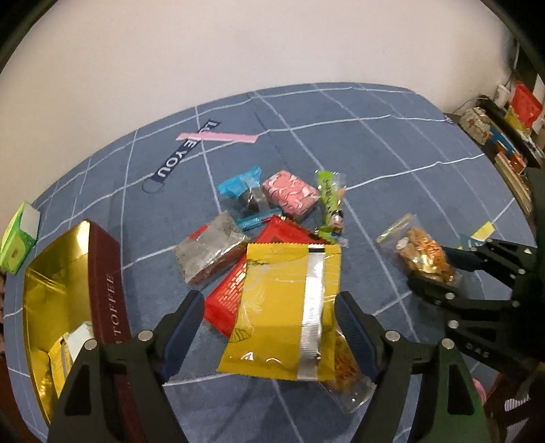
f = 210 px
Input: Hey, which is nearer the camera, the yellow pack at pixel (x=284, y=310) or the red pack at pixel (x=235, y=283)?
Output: yellow pack
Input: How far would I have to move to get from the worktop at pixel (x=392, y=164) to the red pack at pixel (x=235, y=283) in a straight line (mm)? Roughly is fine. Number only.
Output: 245
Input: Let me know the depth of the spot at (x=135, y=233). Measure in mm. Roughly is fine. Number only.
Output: 205
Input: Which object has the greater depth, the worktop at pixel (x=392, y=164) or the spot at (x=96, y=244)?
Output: worktop at pixel (x=392, y=164)
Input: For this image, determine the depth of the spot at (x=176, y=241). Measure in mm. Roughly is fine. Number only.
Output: 197
